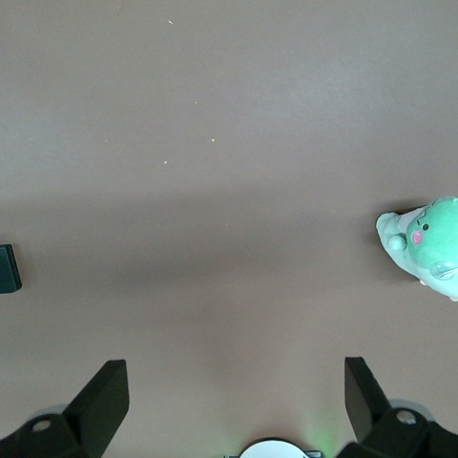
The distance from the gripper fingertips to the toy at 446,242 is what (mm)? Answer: 343 mm.
